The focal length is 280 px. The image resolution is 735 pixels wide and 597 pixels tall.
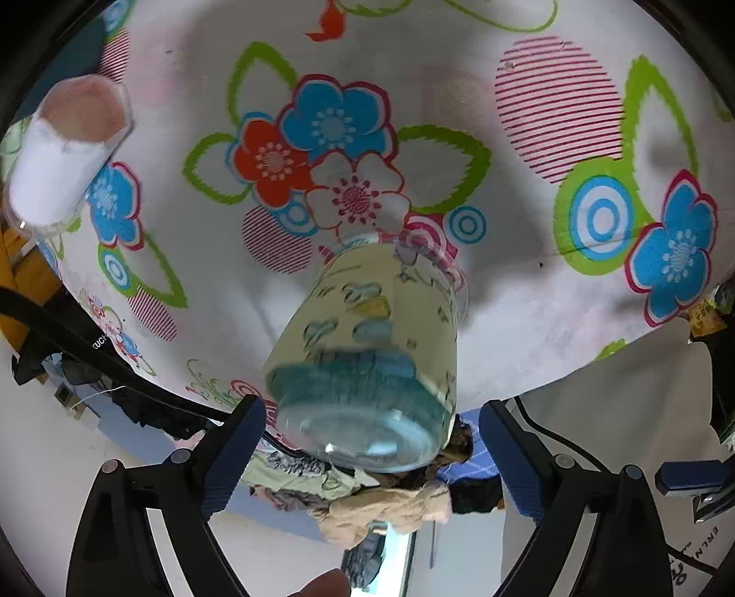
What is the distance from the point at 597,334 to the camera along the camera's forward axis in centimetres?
12.2

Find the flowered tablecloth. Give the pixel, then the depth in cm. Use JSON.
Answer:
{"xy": [528, 285], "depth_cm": 11.4}

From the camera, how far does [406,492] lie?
0.95 metres

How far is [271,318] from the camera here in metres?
0.16

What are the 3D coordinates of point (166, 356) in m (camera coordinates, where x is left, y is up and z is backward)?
(0.200, -0.036, -0.224)

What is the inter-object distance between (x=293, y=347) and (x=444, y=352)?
45 mm

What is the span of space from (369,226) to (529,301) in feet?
0.27

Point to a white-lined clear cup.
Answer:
(69, 152)

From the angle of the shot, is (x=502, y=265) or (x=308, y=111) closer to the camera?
(x=308, y=111)

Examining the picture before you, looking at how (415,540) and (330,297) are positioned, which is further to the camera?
(415,540)

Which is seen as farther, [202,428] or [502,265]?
[202,428]

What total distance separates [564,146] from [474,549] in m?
2.94

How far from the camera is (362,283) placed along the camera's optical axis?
9.1 centimetres

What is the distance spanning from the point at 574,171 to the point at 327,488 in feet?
3.96

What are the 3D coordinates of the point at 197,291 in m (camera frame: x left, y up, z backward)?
(0.110, 0.018, -0.155)

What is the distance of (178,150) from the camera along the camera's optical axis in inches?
3.69

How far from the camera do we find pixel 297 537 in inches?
44.78

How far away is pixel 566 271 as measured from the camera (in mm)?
105

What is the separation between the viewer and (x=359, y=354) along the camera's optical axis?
7.0 centimetres
